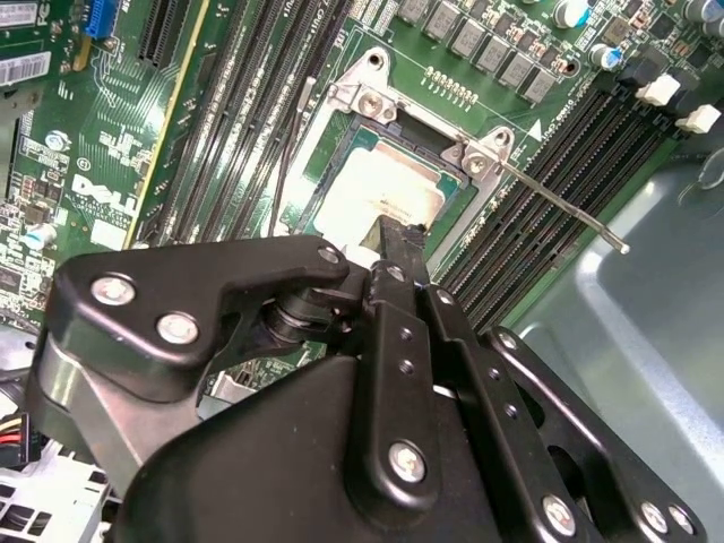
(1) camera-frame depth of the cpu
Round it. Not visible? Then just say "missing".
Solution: About 0.17 meters.
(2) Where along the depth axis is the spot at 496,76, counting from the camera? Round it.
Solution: Around 0.16 meters.
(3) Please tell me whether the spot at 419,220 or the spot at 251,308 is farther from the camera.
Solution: The more distant is the spot at 419,220.
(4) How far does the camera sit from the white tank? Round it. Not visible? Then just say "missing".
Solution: missing
